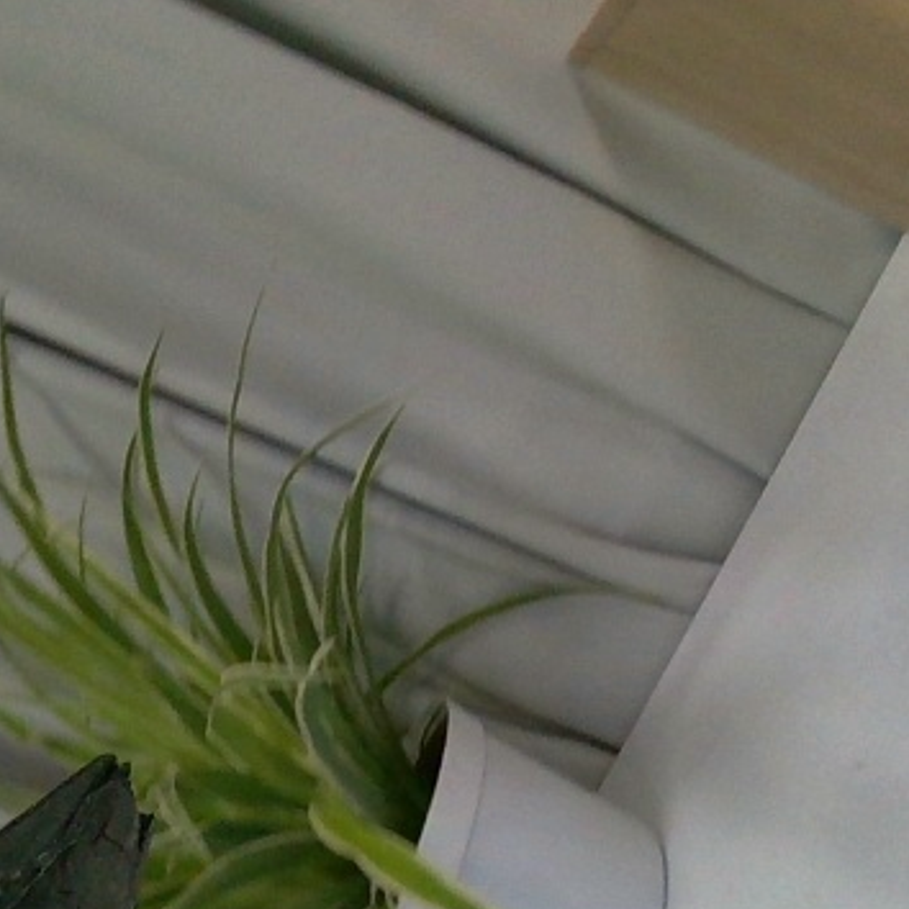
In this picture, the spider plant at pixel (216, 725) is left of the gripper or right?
Left.
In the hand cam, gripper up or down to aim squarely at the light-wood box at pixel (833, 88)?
Up.
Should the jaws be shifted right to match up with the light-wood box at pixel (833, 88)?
Yes.
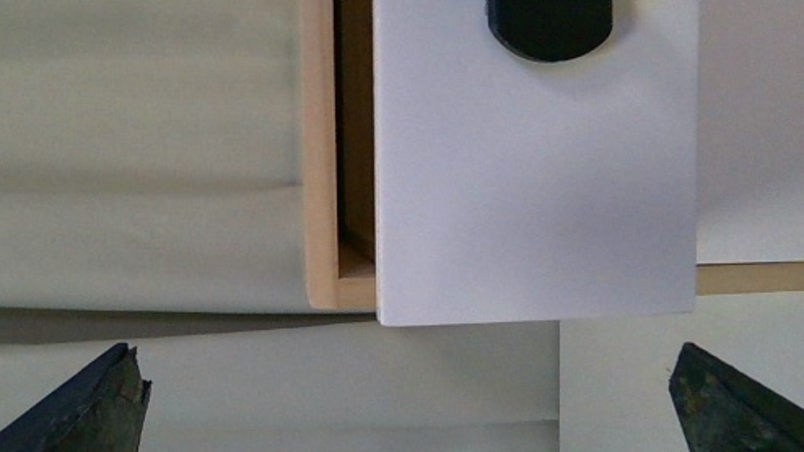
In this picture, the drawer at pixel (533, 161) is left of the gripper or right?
Right.
